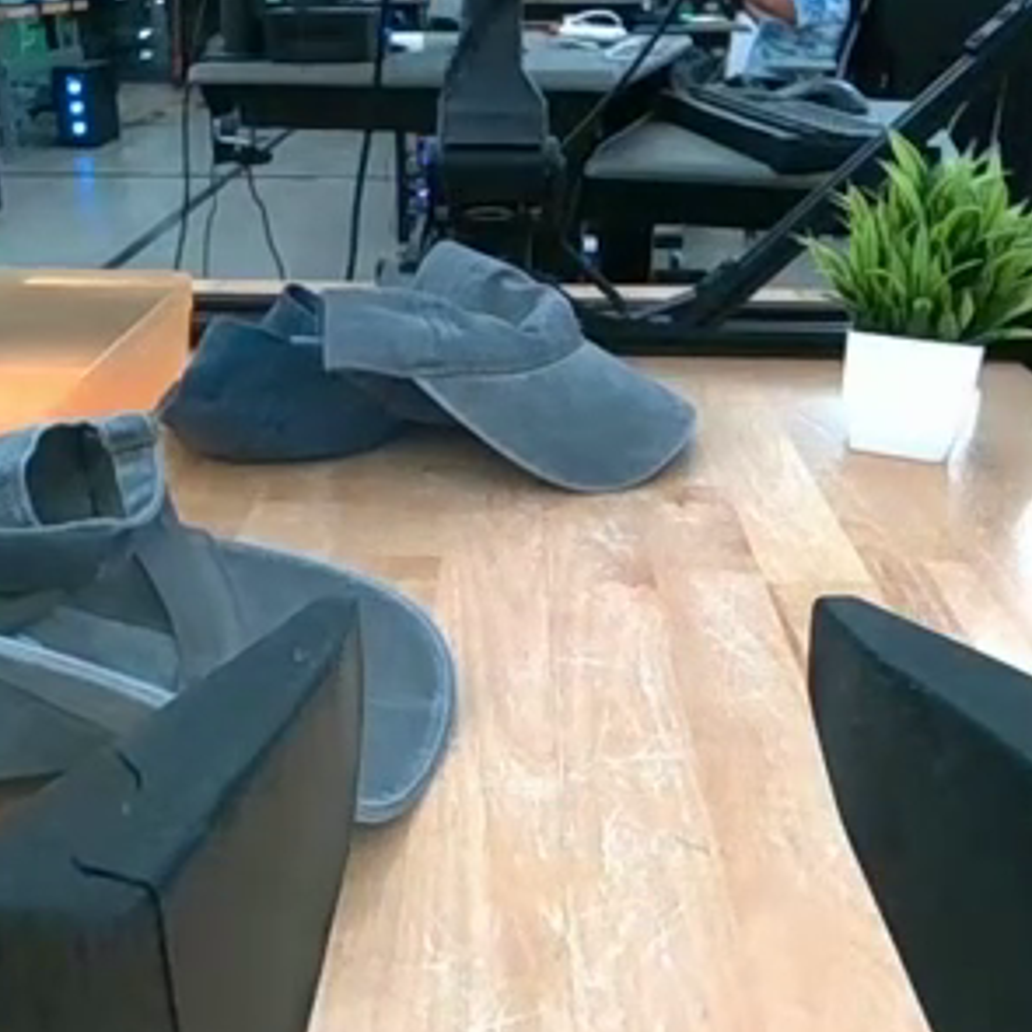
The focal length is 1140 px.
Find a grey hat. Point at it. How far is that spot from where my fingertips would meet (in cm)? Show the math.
Where the fingertips would meet: at (572, 633), depth ≈ 11.0 cm
Grey hat: at (470, 334), depth ≈ 55.4 cm
Forward = object depth - fingertip depth = 55.4 - 11.0 = 44.4 cm
Right of the fingertips ≈ -0.9 cm
Down from the fingertips ≈ -6.8 cm
Total distance = √(forward² + right² + down²) = √(44.4² + (-0.9)² + (-6.8)²) = 44.9 cm
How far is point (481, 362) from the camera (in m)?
0.553
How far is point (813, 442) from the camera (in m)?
0.630
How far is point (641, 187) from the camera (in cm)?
109.9
